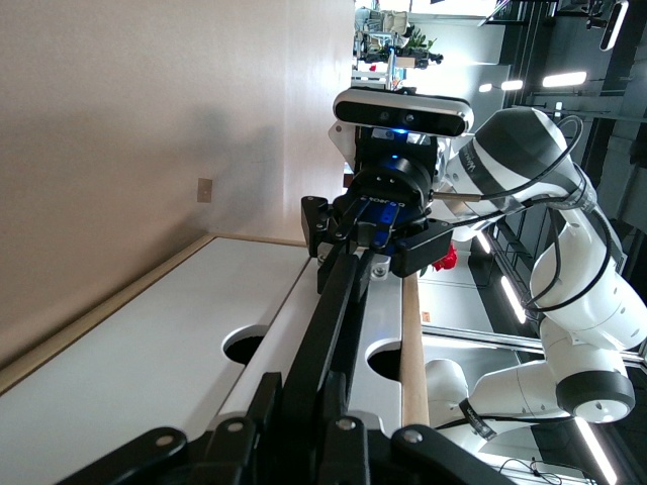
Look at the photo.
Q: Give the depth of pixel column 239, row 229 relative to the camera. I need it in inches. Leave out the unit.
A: 19.2
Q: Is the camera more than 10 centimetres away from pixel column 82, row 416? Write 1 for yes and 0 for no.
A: 1
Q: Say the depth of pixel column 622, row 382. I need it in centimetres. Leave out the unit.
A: 51.6
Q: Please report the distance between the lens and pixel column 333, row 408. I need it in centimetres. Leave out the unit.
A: 13.1
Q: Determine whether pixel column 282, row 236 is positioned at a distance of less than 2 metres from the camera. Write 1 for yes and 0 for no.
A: 1
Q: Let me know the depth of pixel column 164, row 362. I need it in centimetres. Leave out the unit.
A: 21.3
